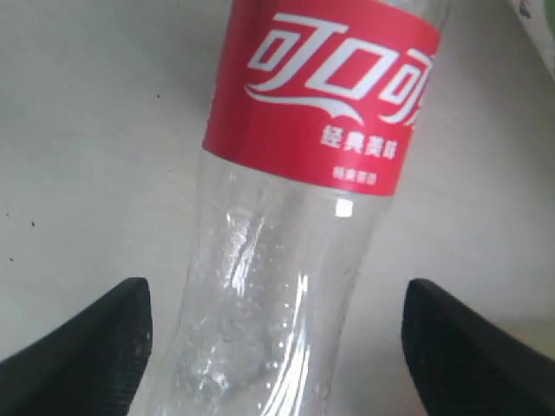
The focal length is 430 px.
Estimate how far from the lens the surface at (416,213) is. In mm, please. around 174 mm
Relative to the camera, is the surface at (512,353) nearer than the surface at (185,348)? yes
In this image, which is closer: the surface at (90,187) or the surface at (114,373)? the surface at (114,373)
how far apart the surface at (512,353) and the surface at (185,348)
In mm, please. around 136 mm
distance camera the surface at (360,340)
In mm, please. around 183 mm
